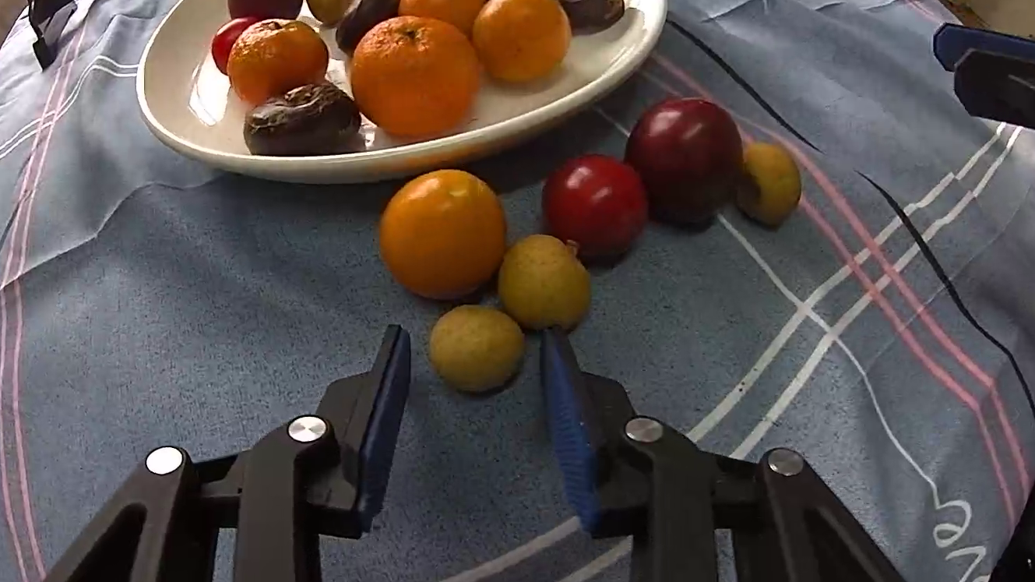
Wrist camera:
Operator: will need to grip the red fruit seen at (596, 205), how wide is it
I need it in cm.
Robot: around 3.1 centimetres
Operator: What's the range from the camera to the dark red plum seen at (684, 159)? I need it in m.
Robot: around 0.129 metres
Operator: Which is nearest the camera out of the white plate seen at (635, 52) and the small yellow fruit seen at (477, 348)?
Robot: the small yellow fruit
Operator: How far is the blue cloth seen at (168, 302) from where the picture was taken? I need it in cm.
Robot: around 14.3 centimetres
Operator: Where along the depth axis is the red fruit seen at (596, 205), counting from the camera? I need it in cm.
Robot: around 12.8 centimetres
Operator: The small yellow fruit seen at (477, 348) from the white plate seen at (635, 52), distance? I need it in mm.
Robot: around 112 millimetres
